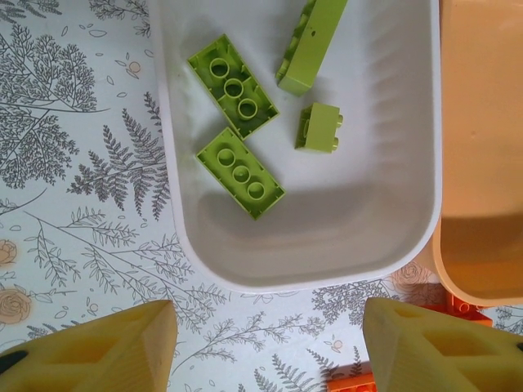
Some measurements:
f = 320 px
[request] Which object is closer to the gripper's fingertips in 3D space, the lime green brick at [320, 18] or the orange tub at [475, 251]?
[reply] the lime green brick
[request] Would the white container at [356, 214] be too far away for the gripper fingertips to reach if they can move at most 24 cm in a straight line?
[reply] no
